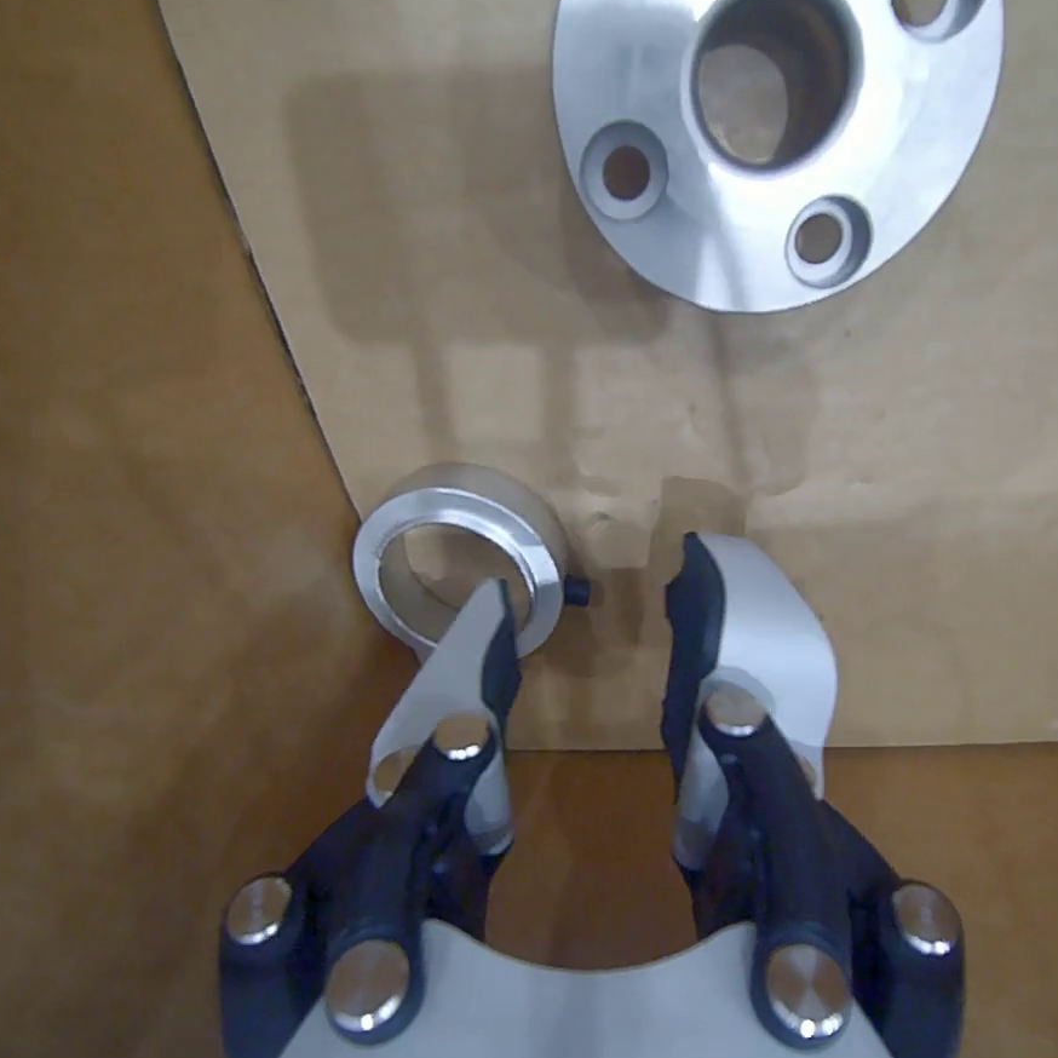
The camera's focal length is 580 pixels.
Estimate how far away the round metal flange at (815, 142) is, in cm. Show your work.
Real size ≈ 5.3 cm
Endpoints: (561, 142), (978, 142)
Size in pixels = 978 - 561 = 417 px
Depth = focal length · real size / size in pixels = 580 · 5.3 / 417 = 7.4 cm
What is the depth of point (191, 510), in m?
0.095
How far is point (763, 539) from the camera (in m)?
0.130
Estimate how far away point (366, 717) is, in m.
0.140
